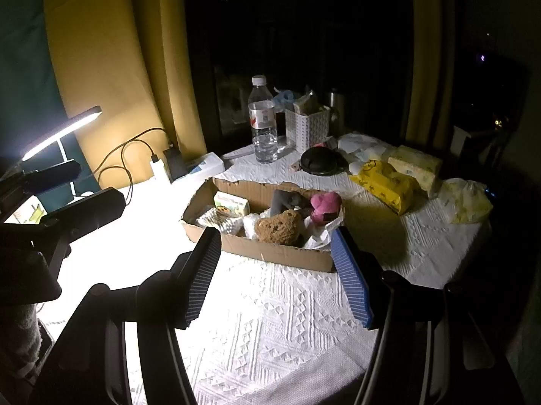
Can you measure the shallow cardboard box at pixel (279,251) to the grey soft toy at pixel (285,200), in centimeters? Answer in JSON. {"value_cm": 9.4}
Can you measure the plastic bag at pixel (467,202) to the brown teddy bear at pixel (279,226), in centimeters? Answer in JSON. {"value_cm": 41.4}
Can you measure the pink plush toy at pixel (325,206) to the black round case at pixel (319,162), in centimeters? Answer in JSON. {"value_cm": 18.5}
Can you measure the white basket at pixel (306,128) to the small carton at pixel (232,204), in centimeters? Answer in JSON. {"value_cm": 29.7}
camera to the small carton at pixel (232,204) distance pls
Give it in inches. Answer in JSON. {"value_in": 16.7}
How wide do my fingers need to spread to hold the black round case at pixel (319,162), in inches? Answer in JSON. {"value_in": 2.8}
